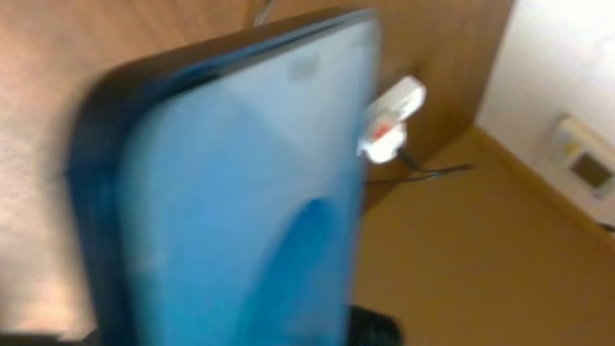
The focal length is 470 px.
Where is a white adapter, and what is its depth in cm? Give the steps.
Pixel: (397, 105)
Edges: (370, 158), (409, 75)
Span in pixels = √((409 - 370)² + (158 - 75)²) = 92 px
Actual span ≈ 11.9 cm
Depth = focal length · actual span / span in pixels = 470 · 11.9 / 92 = 60.8 cm
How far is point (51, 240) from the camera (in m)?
0.41
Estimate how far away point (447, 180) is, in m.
0.95
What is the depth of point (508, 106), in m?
0.83
